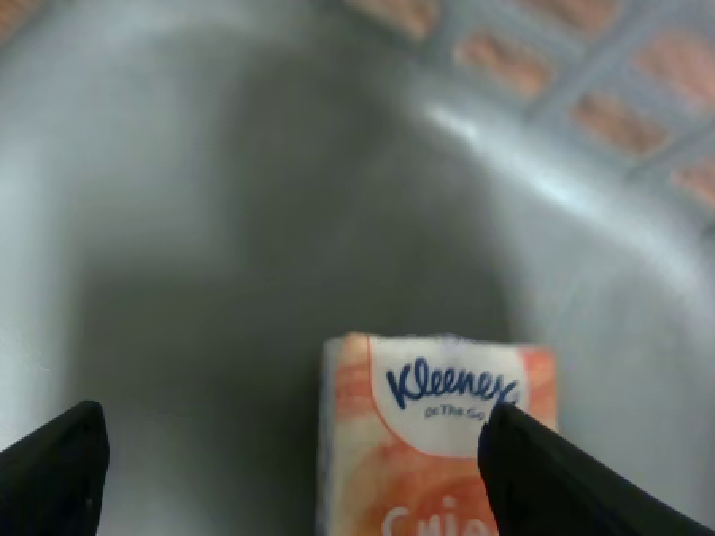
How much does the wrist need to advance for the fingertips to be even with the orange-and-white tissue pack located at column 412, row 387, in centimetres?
Around 1.4 cm to go.

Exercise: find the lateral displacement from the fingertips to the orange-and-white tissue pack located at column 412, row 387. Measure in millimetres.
Should be 26 mm to the right.

